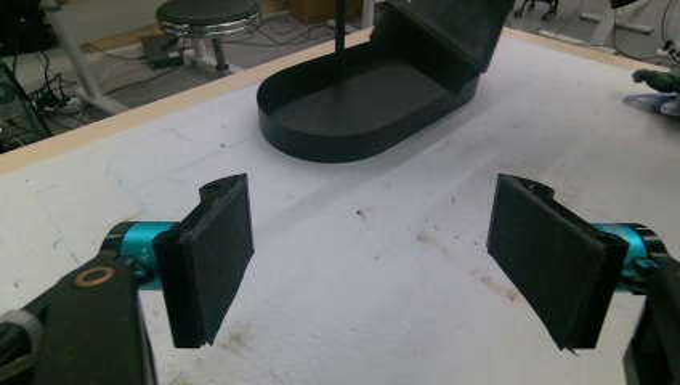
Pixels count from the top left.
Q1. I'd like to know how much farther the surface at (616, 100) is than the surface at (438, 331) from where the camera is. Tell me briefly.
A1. Around 22.8 cm deeper.

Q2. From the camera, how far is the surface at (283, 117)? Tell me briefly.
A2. About 37.1 cm from the camera.

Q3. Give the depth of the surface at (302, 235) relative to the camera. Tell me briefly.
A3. Roughly 25.7 cm from the viewpoint.

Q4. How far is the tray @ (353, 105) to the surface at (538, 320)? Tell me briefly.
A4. Somewhere around 27.7 cm.

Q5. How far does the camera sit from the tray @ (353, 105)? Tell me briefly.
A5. Approximately 39.6 cm.

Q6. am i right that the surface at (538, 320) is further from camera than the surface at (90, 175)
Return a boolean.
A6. false

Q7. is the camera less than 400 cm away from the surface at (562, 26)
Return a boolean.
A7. true

